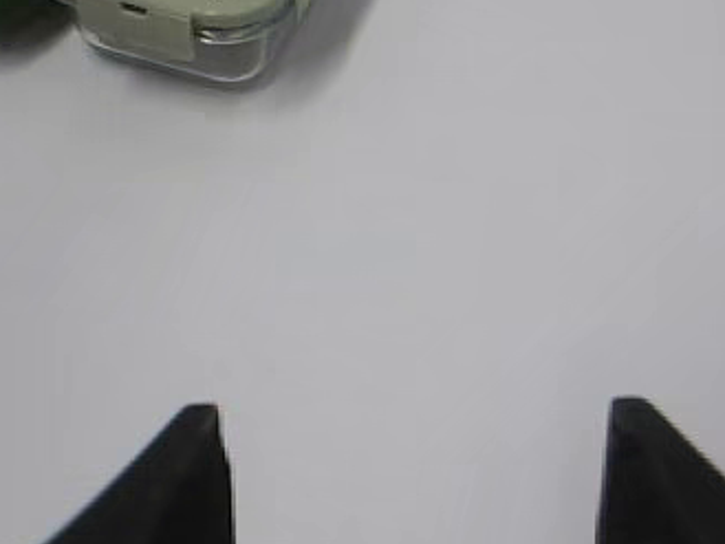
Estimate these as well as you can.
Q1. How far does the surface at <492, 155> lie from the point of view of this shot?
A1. Approximately 436 millimeters.

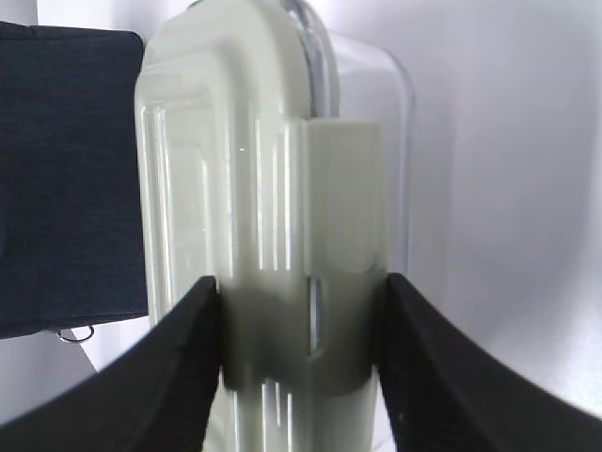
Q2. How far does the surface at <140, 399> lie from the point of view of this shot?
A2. Approximately 67 millimeters.

